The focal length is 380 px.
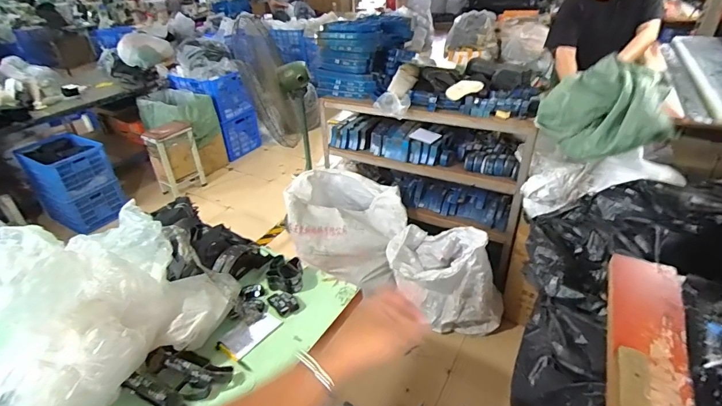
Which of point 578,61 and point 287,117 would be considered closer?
point 578,61

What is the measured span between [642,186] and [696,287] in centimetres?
44.2

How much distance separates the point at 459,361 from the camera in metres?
1.814

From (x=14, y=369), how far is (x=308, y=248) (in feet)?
4.418

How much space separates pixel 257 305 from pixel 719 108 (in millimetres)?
1947

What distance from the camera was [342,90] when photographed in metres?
2.048

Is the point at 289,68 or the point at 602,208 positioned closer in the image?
the point at 602,208

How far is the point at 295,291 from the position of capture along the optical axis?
3.878 feet

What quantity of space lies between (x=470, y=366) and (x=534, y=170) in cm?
94.1

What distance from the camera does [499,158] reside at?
6.017 ft

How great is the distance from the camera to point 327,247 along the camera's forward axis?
197.1cm

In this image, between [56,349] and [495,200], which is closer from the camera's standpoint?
[56,349]

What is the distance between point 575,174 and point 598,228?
1.648 feet

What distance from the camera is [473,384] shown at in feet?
5.678

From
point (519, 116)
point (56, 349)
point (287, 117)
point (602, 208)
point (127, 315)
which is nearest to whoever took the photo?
point (56, 349)

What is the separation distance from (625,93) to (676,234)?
1.979 ft

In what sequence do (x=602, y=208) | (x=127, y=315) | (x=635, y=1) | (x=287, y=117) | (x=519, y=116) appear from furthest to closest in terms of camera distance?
(x=287, y=117) > (x=635, y=1) > (x=519, y=116) > (x=602, y=208) > (x=127, y=315)

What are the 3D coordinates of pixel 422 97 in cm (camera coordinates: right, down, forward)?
(29.3, -50.7, 183.5)

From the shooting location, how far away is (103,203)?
2.441m

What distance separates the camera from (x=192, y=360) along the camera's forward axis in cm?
94.3

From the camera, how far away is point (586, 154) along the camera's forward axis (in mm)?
1516

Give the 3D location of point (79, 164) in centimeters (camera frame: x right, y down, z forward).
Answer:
(-172.6, -23.7, 224.0)

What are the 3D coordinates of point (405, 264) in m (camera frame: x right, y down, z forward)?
(0.219, 0.304, 1.915)
